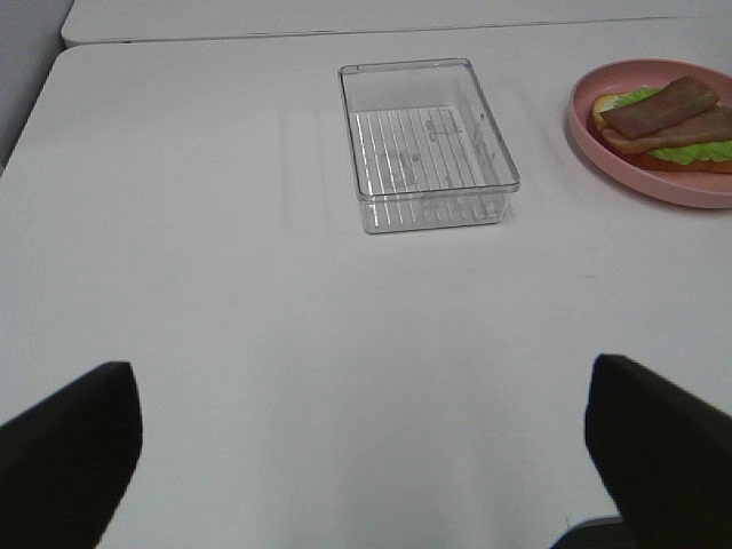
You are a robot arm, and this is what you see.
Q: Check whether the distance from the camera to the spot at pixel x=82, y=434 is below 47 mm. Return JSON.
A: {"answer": false}
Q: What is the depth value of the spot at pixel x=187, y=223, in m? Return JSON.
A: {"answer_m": 0.489}
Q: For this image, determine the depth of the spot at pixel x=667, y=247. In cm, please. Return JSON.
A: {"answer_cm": 47.6}
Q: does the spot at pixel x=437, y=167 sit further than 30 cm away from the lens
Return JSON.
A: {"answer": true}
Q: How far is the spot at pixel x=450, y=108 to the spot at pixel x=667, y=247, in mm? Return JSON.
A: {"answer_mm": 253}
